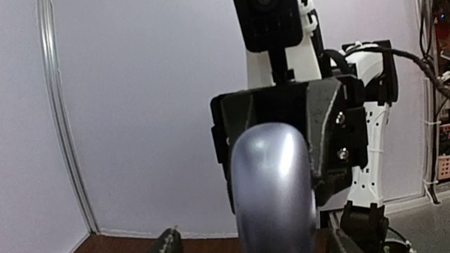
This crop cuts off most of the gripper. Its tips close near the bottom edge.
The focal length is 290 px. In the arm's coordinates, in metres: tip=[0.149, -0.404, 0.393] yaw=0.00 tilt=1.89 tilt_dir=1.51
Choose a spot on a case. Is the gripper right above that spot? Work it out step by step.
Case: at (274, 201)
Where the gripper would land: (254, 245)
Gap right in the image ≈ 0.009 m
Gap up in the image ≈ -0.005 m, ignoring height (the point only appears above the landing spot because of the viewpoint)
Image right, in the arm's axes = (cos(yaw), sin(yaw)) = (cos(0.00), sin(0.00)) = (1.000, 0.000)
Image up, in the arm's axes = (-sin(yaw), cos(yaw)) = (0.000, 1.000)
Move = gap right × image right + gap up × image up = 0.009 × (1.000, 0.000) + (-0.005) × (0.000, 1.000) = (0.009, -0.005) m
Goal = tip + move = (0.149, -0.404) + (0.009, -0.005) = (0.158, -0.409) m
Distance to move = √(0.009² + (-0.005)²) = 0.010 m
Lined up (within 0.02 m)? 0.010 < 0.02, so yes
